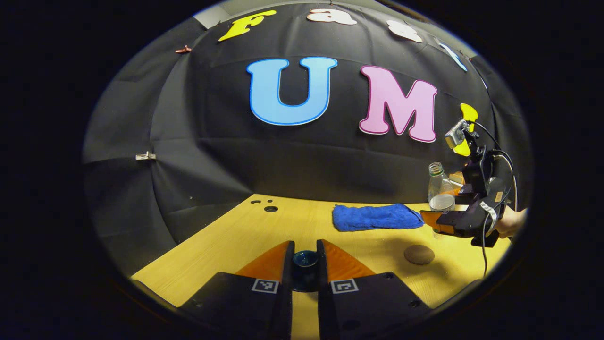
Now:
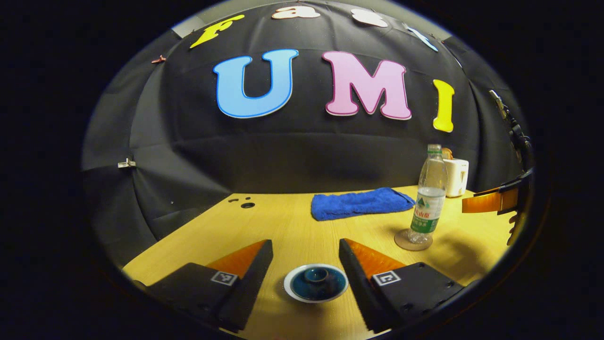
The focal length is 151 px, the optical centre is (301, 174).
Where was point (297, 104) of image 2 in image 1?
[332, 117]
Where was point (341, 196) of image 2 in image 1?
[361, 209]
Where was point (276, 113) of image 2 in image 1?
[311, 124]
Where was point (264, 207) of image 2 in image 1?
[286, 212]
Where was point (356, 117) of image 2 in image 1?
[386, 136]
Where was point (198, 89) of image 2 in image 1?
[229, 88]
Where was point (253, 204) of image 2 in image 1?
[275, 208]
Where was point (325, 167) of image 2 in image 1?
[349, 180]
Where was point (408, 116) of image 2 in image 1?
[433, 139]
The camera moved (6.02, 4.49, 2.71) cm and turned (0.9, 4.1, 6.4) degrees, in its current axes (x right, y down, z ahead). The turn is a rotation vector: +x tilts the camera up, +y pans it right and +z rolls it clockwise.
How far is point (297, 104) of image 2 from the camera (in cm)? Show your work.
Same point in image 1: (332, 117)
Lens distortion: too large to triangulate
Depth: about 45.8 cm
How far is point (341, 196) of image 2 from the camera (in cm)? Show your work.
Same point in image 1: (361, 209)
Lens distortion: too large to triangulate
Depth: about 48.9 cm
